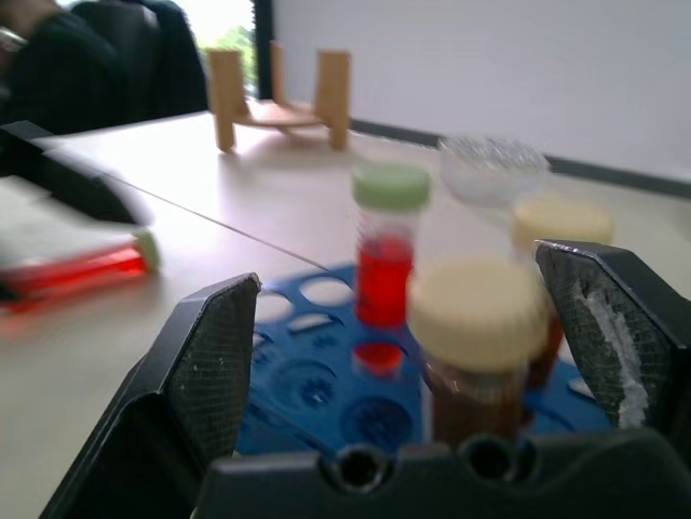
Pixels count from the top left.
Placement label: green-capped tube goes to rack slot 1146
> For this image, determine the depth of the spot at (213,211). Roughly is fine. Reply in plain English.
It's about 41 centimeters away.
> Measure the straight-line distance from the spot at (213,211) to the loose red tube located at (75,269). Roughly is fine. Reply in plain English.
Somewhere around 15 centimeters.
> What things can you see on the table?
Capped tubes, blue rack, wooden stand, clear bowl
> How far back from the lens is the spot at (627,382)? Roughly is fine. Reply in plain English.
That's 7 centimeters.
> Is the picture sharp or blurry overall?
Blurry
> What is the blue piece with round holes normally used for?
It is normally used to hold tubes or vials upright.
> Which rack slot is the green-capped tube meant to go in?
Slot 1146
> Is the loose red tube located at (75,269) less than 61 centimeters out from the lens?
yes
